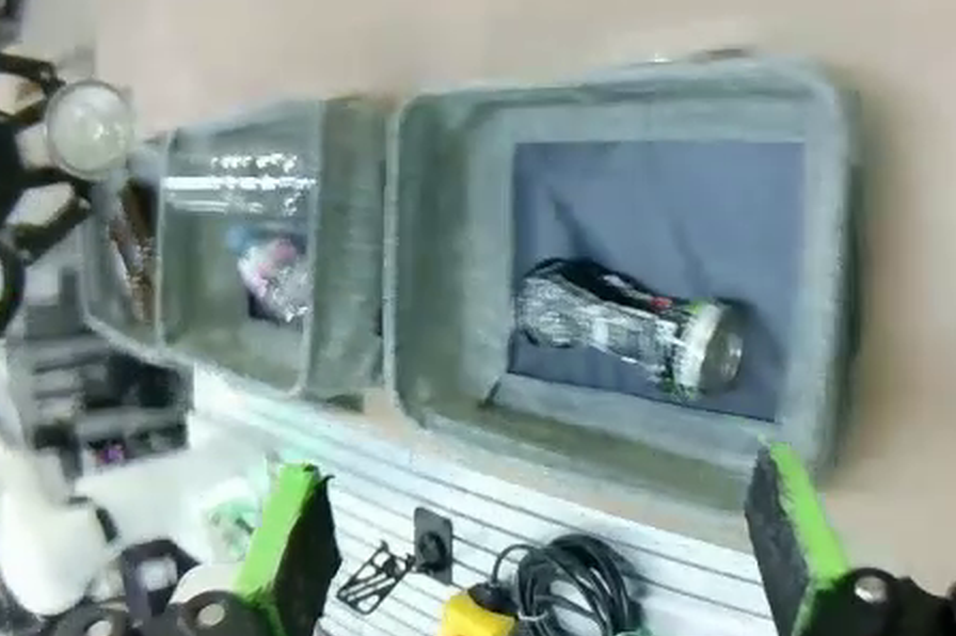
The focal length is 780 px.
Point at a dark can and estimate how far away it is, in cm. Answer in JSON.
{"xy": [630, 325], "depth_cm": 43.2}
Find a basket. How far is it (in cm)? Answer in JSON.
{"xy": [444, 255], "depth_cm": 54.0}
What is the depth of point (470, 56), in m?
0.561
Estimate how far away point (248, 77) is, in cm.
75.7
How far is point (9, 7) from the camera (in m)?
4.053
